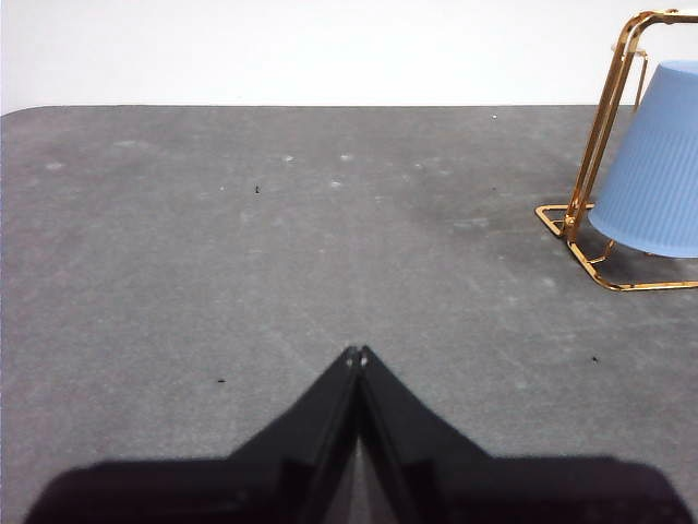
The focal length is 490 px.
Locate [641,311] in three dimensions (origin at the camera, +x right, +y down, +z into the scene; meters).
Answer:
(0.192, 0.033, 0.336)

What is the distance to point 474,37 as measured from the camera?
27.00 inches

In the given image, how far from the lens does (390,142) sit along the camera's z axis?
1.949ft

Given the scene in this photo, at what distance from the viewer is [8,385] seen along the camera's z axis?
0.882 ft

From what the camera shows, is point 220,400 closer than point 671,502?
No

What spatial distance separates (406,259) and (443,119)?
13.94 inches

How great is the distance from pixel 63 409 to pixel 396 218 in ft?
0.93

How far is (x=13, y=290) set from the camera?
1.101 ft

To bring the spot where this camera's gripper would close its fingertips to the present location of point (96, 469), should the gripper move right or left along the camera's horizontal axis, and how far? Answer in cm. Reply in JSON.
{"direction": "left", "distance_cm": 2.9}

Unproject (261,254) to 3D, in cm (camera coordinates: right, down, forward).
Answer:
(-7.4, -0.6, 38.2)

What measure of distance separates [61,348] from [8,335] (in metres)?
0.04

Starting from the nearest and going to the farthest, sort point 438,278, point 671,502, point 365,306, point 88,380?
point 671,502
point 88,380
point 365,306
point 438,278

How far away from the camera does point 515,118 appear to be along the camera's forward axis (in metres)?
0.68

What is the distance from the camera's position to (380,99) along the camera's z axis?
2.361 ft

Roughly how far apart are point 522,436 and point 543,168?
0.36 m

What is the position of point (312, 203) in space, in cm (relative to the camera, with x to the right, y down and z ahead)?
(-4.1, -5.5, 45.5)

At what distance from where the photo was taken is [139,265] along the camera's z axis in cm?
36.4

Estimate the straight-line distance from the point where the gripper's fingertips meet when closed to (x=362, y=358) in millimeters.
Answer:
12

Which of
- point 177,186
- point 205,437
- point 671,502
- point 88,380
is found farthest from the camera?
point 177,186

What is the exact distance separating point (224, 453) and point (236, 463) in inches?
7.88

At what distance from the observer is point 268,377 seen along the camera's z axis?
0.28 meters

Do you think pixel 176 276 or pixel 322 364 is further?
pixel 176 276

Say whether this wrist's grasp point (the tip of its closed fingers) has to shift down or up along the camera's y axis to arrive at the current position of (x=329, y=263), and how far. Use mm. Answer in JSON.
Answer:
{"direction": "up", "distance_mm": 26}

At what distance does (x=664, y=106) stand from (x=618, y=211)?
0.223 ft

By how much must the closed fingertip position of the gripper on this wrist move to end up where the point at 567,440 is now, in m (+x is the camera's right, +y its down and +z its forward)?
(0.105, 0.062, 0.116)

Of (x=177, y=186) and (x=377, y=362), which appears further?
(x=177, y=186)

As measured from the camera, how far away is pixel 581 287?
358mm
